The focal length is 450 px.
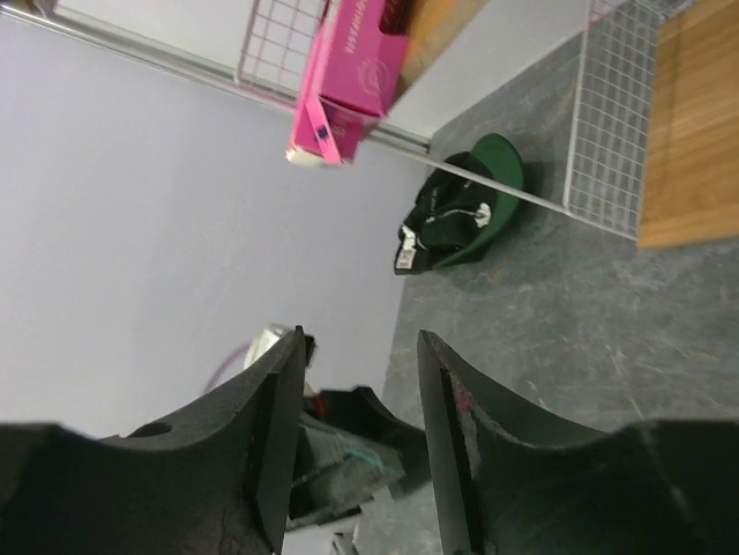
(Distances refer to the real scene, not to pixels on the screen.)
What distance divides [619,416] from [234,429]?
344mm

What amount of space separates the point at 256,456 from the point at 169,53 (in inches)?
31.18

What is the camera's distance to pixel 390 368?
739 mm

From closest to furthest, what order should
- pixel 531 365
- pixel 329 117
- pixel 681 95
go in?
pixel 329 117 < pixel 681 95 < pixel 531 365

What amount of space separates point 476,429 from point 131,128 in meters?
0.789

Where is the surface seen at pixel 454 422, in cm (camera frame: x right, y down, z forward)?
(1.7, 2.8, 8.8)

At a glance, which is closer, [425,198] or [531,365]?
[531,365]

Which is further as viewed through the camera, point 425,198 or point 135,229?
point 135,229

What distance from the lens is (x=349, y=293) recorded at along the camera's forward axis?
0.807 metres

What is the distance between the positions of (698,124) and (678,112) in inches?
0.86

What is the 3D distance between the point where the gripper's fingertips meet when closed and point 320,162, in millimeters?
119

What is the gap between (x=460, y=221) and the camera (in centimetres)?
57.0

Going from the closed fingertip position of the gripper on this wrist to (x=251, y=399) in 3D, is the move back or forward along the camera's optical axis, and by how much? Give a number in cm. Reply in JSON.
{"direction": "back", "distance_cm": 6.1}

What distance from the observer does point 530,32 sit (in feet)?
1.630

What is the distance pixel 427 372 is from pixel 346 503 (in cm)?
18.3

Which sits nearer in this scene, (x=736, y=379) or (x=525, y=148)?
(x=736, y=379)

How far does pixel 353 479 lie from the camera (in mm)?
271

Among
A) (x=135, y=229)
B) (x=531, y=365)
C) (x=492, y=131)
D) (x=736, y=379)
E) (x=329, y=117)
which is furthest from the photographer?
(x=135, y=229)

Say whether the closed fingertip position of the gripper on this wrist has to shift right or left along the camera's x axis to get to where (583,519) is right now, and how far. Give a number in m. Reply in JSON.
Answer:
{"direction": "right", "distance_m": 0.023}

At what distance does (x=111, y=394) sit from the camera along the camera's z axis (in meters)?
0.690

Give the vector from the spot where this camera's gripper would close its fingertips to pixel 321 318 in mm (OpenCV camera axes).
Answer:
(-79, 49, 642)

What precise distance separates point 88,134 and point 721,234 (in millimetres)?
794

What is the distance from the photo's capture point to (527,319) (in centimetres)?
45.4

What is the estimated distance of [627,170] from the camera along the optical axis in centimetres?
37.9

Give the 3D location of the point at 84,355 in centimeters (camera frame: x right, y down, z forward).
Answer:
(-43.0, 11.7, 68.0)

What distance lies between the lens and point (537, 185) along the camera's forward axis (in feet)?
1.590

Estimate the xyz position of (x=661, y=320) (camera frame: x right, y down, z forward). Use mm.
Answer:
(210, 30, 320)
